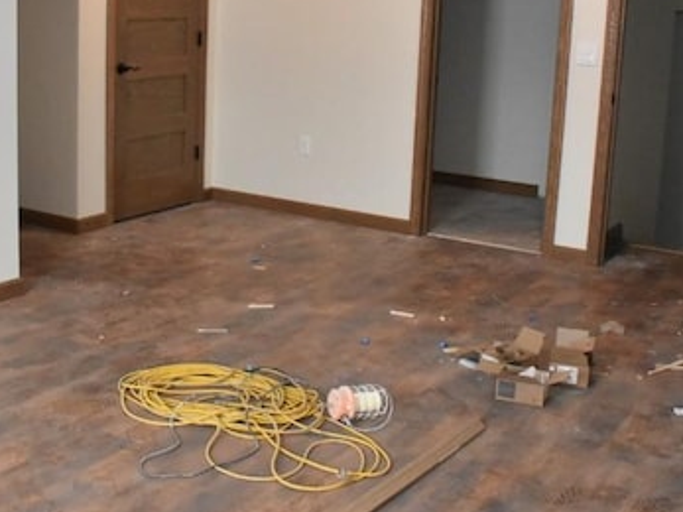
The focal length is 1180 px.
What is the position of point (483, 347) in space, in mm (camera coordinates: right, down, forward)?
(583, 374, 4906)

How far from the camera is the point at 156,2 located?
6712 mm

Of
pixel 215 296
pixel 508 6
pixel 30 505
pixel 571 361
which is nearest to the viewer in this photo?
pixel 30 505

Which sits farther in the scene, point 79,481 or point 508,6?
point 508,6

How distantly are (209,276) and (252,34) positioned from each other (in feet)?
6.47

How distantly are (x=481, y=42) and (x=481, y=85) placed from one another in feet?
0.99

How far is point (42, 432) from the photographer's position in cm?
388

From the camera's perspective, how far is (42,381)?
14.2ft

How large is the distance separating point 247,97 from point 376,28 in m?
1.01

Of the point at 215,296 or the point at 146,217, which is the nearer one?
the point at 215,296

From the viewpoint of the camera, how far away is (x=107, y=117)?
650 cm

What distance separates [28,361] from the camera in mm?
4507

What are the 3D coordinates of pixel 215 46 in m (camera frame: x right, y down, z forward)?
(-0.78, -1.29, 7.24)

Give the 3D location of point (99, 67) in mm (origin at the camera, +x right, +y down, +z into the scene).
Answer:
(-1317, -1022, 6391)

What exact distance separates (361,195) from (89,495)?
3691mm

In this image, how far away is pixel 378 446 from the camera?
388 centimetres

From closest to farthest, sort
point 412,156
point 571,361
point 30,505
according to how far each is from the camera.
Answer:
point 30,505, point 571,361, point 412,156

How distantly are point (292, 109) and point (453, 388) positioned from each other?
3043mm

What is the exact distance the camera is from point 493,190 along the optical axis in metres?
8.26

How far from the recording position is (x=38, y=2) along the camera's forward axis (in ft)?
20.7

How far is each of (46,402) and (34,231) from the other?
248 cm

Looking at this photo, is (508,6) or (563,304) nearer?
(563,304)

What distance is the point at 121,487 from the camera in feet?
11.6
